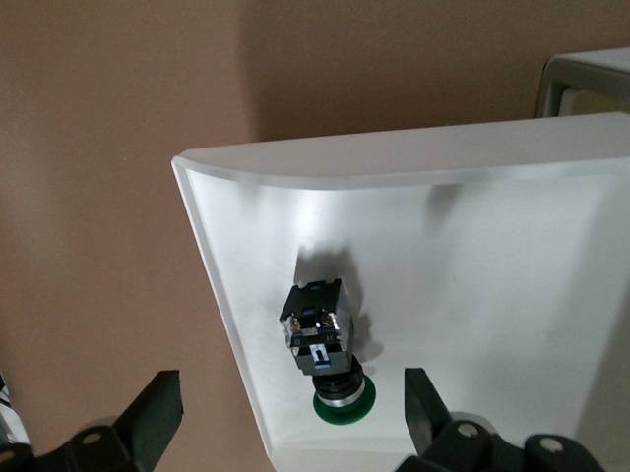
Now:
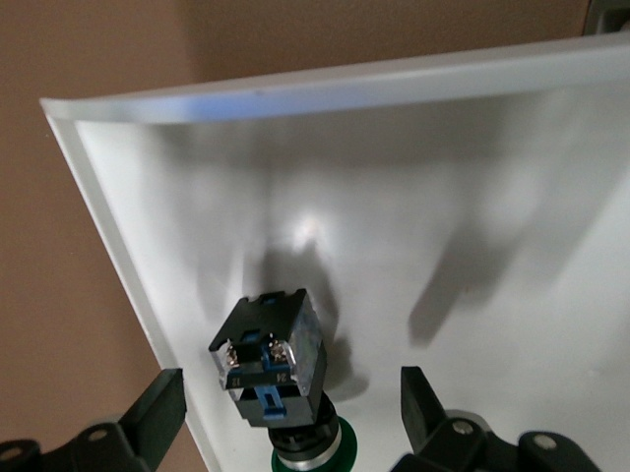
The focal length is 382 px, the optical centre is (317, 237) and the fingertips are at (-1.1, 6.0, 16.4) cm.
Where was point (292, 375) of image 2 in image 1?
[337, 336]
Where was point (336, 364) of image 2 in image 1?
[360, 333]
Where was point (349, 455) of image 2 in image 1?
[370, 400]
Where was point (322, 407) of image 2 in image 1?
[353, 361]
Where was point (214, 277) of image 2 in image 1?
[273, 271]
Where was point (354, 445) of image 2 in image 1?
[374, 393]
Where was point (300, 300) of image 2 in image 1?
[338, 287]
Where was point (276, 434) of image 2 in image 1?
[320, 380]
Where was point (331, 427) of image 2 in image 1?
[359, 375]
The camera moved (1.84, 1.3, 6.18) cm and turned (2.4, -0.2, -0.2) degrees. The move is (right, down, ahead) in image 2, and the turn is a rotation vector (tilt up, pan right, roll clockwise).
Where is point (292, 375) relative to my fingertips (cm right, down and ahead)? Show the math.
Match in image 1: (337, 336)
Lens distortion: small
Without the rotation = (337, 336) rotated by (-2.4, 0.2, 0.2) degrees = (338, 353)
Parallax in x = 338 - 292 = 46 px
Pixels from centre = 338 - 317 = 21 px
Depth = (focal length * move right - pixels from centre * move ahead) / parallax = (382 * 1.84 - 21 * 6.18) / 46 = (702.88 - 129.78) / 46 = 573.1 / 46 = 12.5 cm
Right of the camera = (x - centre x) * depth / focal length = (292 - 317) * 12.5 / 382 = -0.8 cm
Down from the camera = (y - centre y) * depth / focal length = (375 - 237) * 12.5 / 382 = 4.5 cm
Offset = (right, down, depth) - fingertips = (-0.8, 4.5, 12.5) - (-1.1, 6.0, 16.4) = (0.3, -1.5, -3.9) cm
Would closing now pinch that exact spot? no
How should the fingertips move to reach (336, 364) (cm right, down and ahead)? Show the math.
Match in image 1: (360, 333)
Lens distortion: small
Without the rotation = (360, 333) rotated by (-2.4, 0.2, 0.2) degrees = (361, 350)
Parallax in x = 361 - 336 = 25 px
Pixels from centre = 361 - 317 = 44 px
Depth = (focal length * move right - pixels from centre * move ahead) / parallax = (382 * 1.84 - 44 * 6.18) / 25 = (702.88 - 271.92) / 25 = 430.96 / 25 = 17.2 cm
Right of the camera = (x - centre x) * depth / focal length = (336 - 317) * 17.2 / 382 = 0.9 cm
Down from the camera = (y - centre y) * depth / focal length = (364 - 237) * 17.2 / 382 = 5.7 cm
Offset = (right, down, depth) - fingertips = (0.9, 5.7, 17.2) - (-1.1, 6.0, 16.4) = (2.0, -0.3, 0.8) cm
Would closing now pinch that exact spot? maybe
